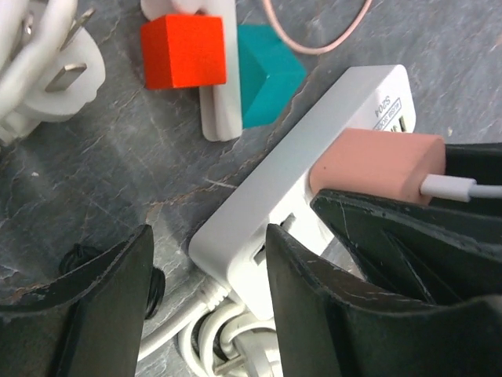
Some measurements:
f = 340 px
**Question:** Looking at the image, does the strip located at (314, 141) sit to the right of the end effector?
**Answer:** Yes

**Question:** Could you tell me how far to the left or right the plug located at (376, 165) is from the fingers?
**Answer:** Right 7.1 centimetres

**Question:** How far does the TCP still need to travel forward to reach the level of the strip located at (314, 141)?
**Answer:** 4.8 centimetres

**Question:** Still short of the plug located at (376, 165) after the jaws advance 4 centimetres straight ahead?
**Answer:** No

